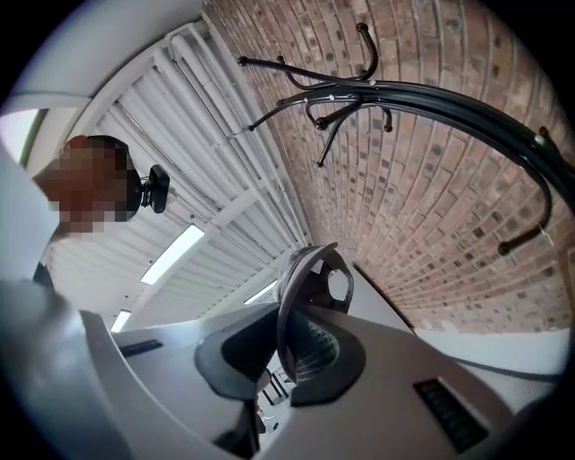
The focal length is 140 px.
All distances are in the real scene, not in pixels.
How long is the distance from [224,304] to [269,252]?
6.642ft

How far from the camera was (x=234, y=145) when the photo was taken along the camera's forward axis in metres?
1.105

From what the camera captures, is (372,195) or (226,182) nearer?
(372,195)

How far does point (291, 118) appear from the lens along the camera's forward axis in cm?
78.3

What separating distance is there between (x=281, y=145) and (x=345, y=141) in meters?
0.830

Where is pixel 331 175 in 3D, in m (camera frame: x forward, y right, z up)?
(0.918, 0.351, 0.439)

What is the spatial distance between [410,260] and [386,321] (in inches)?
38.88

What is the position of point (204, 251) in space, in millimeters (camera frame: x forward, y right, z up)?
(2164, -1383, -271)

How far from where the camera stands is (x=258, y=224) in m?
2.454

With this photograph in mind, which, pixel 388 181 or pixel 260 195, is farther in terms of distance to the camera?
pixel 260 195

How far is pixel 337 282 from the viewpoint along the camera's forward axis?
158.1 centimetres

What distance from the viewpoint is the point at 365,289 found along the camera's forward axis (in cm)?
142.4

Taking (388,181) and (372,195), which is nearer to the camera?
(388,181)

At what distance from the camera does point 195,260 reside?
85.75 inches

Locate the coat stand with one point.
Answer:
(404, 95)

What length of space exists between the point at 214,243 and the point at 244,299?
2356mm

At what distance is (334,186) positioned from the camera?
3.236 feet

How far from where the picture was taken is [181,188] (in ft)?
4.531
